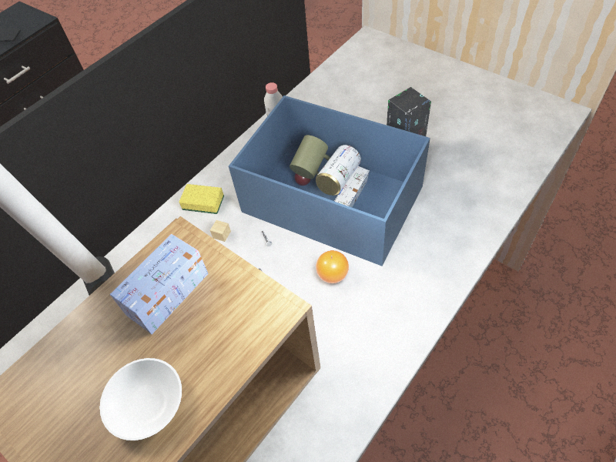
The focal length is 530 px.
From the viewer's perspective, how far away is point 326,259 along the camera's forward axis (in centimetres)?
114.2

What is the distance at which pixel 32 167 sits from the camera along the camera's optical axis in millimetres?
1313

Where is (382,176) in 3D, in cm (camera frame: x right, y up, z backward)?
(19.1, 14.0, -135.2)

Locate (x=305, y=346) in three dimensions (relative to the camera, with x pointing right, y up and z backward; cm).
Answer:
(-0.5, -21.6, -98.1)

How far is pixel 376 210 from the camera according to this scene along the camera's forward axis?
129.0 centimetres

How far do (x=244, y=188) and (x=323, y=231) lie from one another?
0.209 m

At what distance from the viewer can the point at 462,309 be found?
2.047m

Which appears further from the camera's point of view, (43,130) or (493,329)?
(493,329)

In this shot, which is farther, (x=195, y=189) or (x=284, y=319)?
(x=195, y=189)

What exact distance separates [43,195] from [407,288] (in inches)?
37.93

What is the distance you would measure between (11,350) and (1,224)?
13.78 inches

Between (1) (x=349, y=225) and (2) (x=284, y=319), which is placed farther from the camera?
(1) (x=349, y=225)

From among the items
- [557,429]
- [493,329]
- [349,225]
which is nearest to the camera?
[349,225]

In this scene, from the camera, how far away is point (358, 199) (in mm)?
1313

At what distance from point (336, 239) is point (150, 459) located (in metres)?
0.629

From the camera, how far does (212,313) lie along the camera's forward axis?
85.4 centimetres

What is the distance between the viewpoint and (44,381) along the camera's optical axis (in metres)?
0.806

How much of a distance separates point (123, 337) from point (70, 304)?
438 millimetres

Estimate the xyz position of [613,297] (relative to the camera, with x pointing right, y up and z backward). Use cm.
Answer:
(117.8, -25.7, -202.9)

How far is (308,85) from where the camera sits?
5.208 feet

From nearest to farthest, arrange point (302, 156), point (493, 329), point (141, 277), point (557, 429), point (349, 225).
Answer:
point (141, 277), point (349, 225), point (302, 156), point (557, 429), point (493, 329)

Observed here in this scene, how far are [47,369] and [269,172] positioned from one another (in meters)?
0.735

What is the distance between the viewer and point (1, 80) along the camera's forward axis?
2004mm
